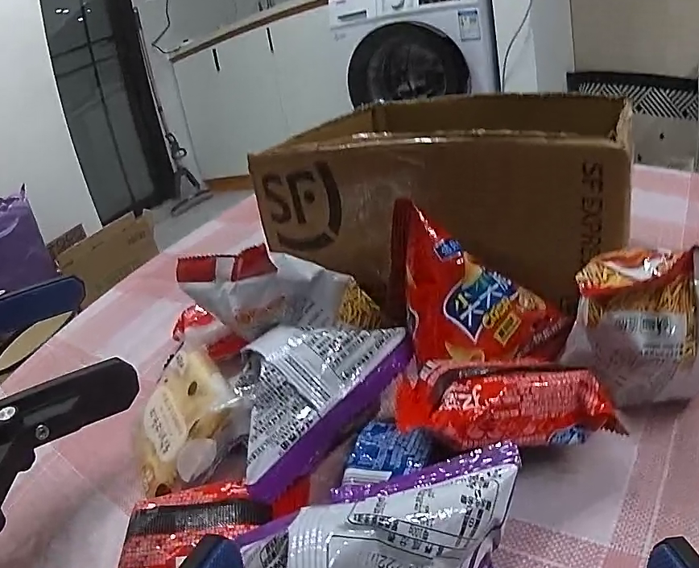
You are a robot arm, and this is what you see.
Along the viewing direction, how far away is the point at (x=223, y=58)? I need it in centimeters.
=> The depth is 239.6 centimeters.
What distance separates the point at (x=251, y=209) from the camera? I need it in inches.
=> 24.1 inches from the camera.
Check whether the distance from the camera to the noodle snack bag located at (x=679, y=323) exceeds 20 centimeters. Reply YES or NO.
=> NO
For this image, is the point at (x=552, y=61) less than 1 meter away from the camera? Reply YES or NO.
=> NO
